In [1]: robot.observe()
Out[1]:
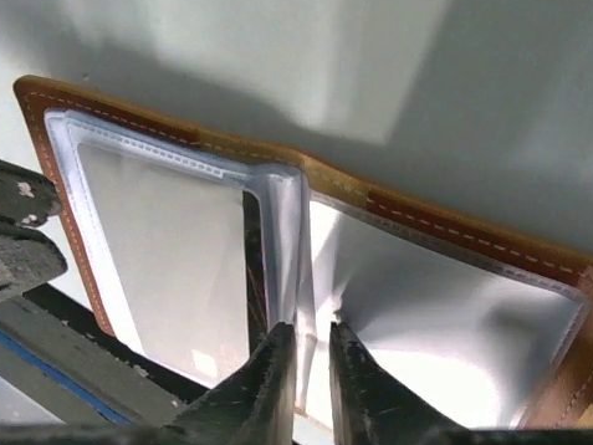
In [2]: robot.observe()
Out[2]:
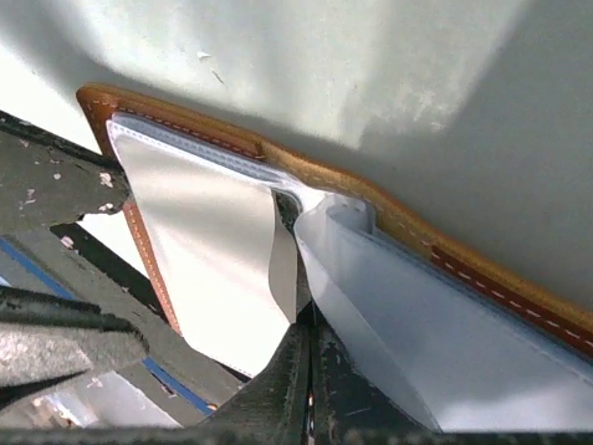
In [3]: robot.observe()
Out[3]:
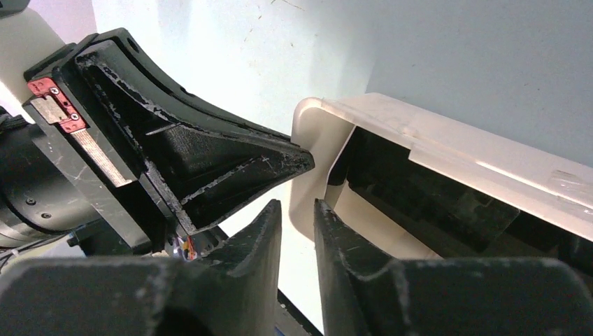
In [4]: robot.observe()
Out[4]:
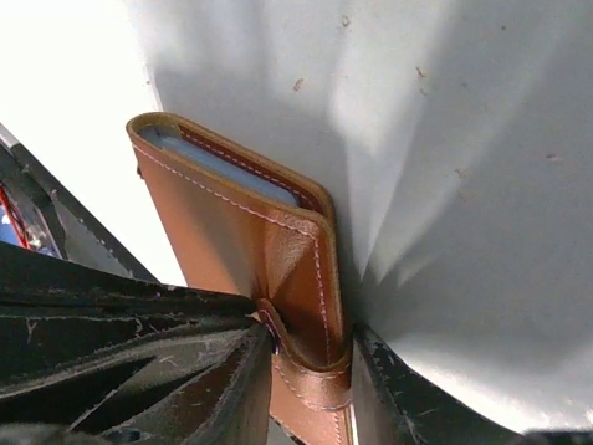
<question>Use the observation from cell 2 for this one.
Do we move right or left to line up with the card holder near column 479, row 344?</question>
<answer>Right</answer>
